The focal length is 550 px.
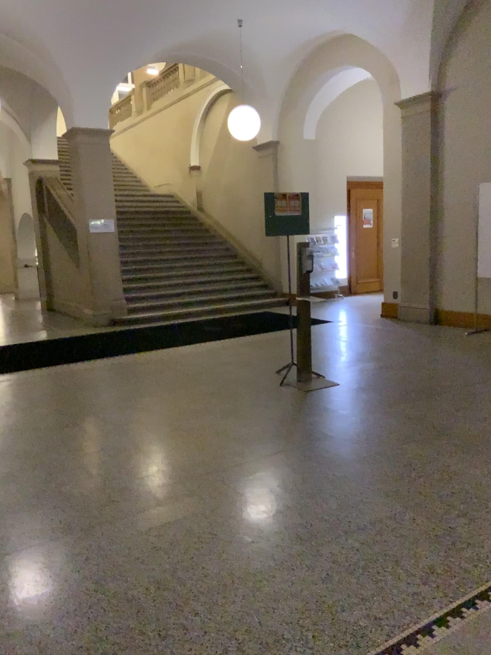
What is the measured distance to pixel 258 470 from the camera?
10.8ft

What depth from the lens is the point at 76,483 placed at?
3.22 m

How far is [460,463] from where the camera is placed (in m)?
3.24

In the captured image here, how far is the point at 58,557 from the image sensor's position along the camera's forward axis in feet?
8.06

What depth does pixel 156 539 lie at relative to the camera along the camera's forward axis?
8.41ft

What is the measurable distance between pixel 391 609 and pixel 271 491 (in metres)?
1.07

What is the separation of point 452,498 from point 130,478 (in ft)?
5.93

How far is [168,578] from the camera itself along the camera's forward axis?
227cm

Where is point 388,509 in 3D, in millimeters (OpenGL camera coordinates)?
(727, -951, -2760)

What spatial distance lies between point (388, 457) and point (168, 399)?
7.13ft

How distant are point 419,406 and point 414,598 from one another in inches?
94.5

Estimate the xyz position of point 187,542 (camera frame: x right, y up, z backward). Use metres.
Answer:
(-0.27, -1.02, -2.53)

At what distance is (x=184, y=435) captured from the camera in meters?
3.96

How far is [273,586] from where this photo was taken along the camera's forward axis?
86.1 inches

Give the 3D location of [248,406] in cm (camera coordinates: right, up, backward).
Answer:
(3, -72, -455)

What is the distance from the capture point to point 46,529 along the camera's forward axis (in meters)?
2.71
